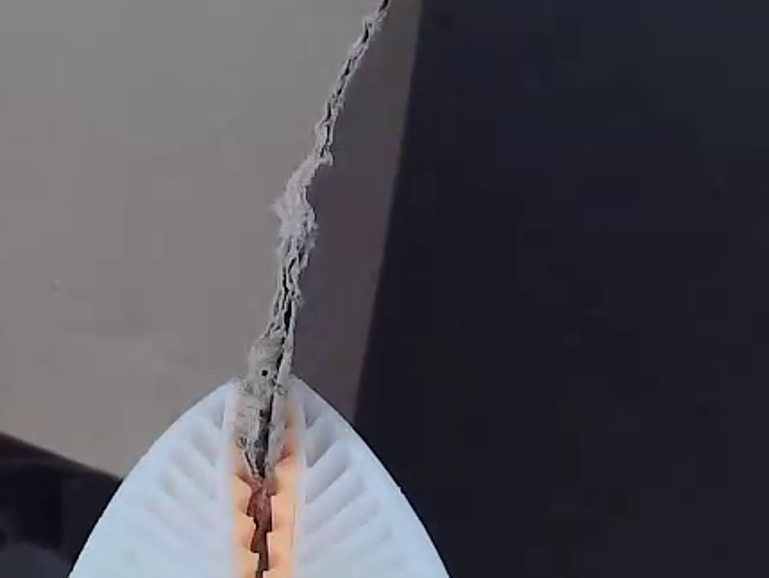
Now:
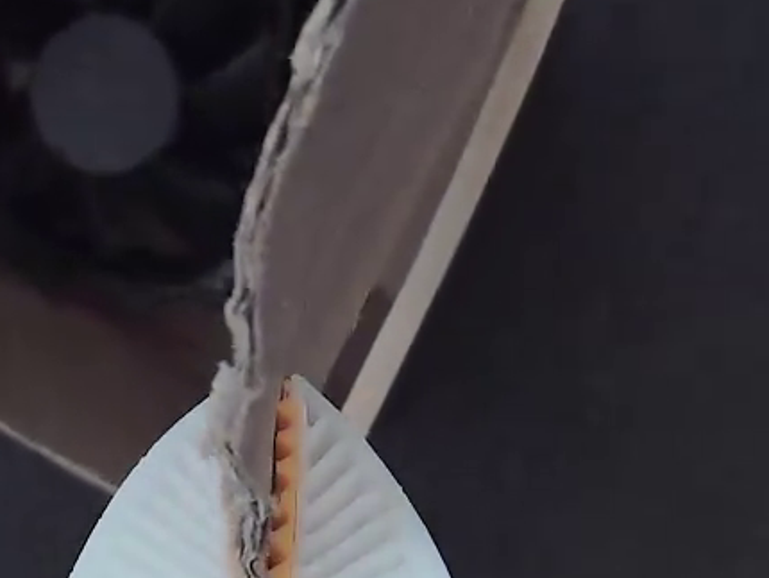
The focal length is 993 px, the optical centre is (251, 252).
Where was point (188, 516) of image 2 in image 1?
moved
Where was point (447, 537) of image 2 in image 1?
out of view
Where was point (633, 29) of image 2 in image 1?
[480, 504]
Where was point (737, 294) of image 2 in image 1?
out of view
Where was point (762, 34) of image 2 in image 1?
[603, 481]
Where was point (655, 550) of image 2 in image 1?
out of view
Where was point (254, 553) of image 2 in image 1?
moved
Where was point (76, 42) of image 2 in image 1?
[6, 560]
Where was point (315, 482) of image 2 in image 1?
moved
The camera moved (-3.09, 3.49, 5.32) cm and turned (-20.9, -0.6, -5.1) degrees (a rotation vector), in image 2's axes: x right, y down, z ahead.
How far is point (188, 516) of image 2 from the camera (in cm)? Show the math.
Same point in image 1: it moved, so can't triangulate
Depth ≈ 12.3 cm
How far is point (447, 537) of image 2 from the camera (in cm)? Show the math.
Same point in image 1: out of view, so can't triangulate
Depth ≈ 27.2 cm
